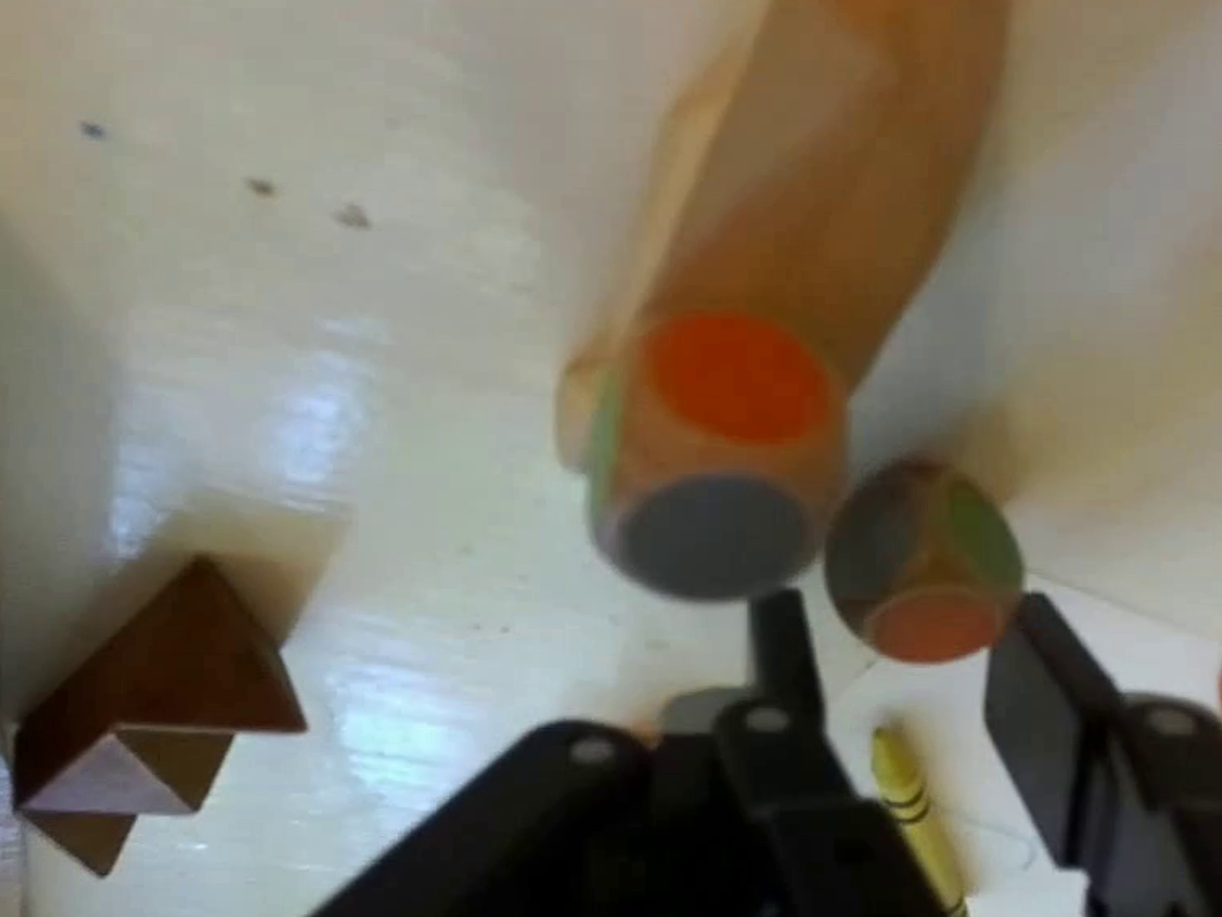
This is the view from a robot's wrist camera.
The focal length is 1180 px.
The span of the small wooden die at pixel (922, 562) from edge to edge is 2.5 centimetres.
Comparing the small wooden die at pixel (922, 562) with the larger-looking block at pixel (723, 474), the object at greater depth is the small wooden die.
